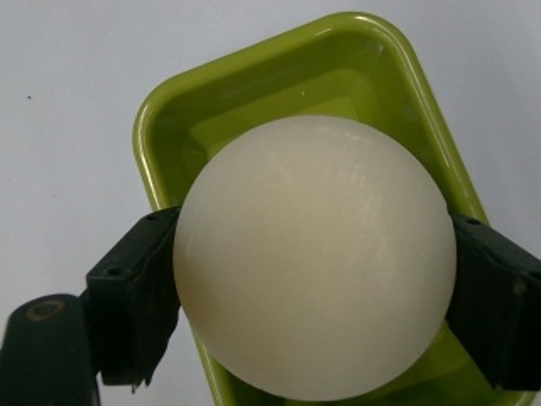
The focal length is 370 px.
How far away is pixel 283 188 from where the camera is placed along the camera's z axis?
0.227ft

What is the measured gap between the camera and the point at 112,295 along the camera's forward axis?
0.062 meters

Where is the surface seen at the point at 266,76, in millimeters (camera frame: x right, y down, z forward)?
(-1, -41, 120)

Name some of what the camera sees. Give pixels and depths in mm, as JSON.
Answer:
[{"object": "pale ball", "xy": [313, 257], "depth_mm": 67}]

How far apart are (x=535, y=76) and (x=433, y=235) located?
0.112m

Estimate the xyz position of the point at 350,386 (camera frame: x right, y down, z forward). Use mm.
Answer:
(15, 35, 69)

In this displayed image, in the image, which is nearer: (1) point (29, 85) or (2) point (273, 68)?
(2) point (273, 68)

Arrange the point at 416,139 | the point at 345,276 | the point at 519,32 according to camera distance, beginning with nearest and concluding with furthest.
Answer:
the point at 345,276 → the point at 416,139 → the point at 519,32

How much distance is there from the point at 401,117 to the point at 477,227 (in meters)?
0.047

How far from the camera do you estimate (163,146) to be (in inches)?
4.71

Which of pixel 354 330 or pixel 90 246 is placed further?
pixel 90 246

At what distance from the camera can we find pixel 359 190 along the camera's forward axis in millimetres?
68

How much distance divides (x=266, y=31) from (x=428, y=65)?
67 mm

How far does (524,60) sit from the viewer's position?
0.462 ft

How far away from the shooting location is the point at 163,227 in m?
0.082

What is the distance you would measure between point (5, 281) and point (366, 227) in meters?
0.157

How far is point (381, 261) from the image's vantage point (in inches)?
2.62

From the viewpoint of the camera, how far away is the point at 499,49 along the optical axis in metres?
0.142
